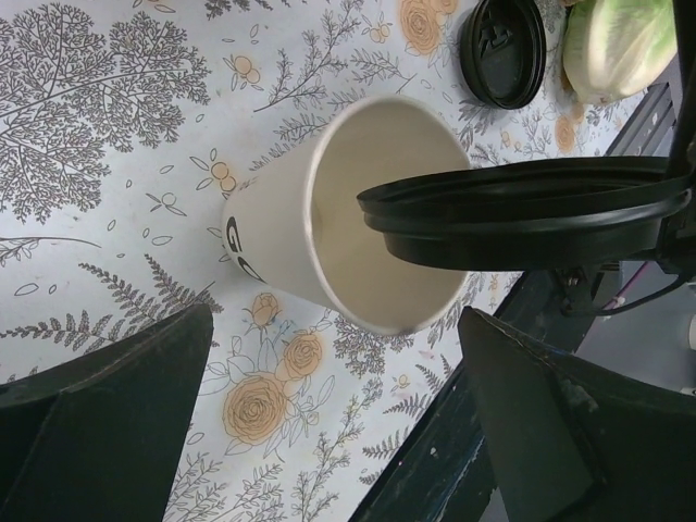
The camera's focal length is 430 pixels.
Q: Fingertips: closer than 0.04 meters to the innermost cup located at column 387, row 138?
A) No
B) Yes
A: A)
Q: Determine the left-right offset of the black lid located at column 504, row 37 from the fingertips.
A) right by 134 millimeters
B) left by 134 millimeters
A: A)
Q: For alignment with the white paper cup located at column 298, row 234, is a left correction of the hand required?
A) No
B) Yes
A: B)
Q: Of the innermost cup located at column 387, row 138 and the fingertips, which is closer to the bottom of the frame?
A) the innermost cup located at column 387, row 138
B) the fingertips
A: B)
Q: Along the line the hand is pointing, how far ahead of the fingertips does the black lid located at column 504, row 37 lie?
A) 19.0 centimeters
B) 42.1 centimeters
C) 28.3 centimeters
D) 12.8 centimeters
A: C)
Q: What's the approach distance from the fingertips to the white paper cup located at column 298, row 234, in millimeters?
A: 13 millimeters
